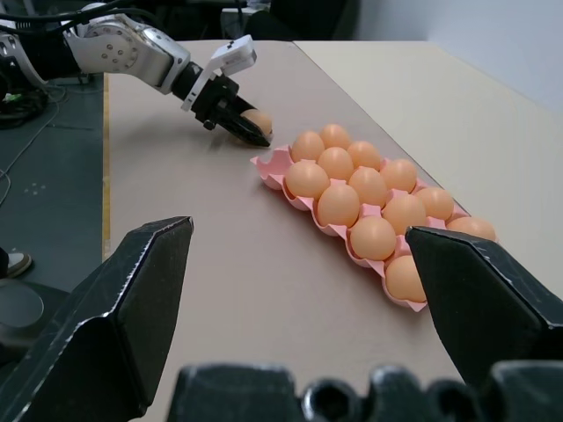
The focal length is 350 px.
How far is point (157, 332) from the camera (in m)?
0.07
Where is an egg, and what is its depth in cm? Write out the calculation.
Location: (339, 202)
Edges: (318, 204), (359, 205)
Span in pixels = √((359 - 318)² + (205 - 204)²) = 41 px
True span ≈ 3.9 cm
Distance = focal length × true span / span in pixels = 350 × 3.9 / 41 = 33.3 cm
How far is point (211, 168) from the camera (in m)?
0.42
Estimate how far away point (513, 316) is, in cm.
6.2
